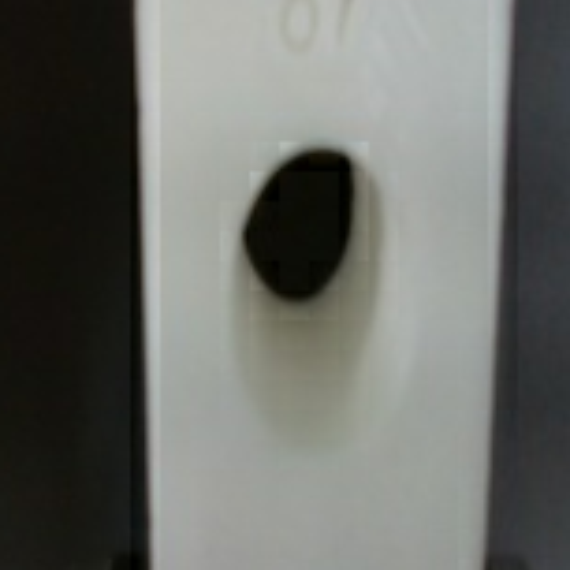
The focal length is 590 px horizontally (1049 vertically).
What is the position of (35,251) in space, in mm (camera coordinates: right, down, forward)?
(-37, -3, 85)

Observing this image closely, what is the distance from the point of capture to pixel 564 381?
8.8 cm

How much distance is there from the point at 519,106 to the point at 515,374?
0.86 inches

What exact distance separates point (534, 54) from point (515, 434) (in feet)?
0.101

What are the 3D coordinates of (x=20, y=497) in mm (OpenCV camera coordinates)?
(-41, 19, 90)

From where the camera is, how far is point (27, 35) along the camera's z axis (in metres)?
0.081

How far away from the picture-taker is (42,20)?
0.262 feet

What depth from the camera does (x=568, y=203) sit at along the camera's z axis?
0.278 feet

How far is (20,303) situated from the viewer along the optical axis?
0.282 ft

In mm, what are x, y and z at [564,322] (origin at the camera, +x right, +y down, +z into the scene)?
(40, 3, 87)

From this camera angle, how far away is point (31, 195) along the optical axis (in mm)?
84

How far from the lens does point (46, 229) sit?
84 mm

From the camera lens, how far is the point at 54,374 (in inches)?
3.44

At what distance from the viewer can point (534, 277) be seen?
86mm
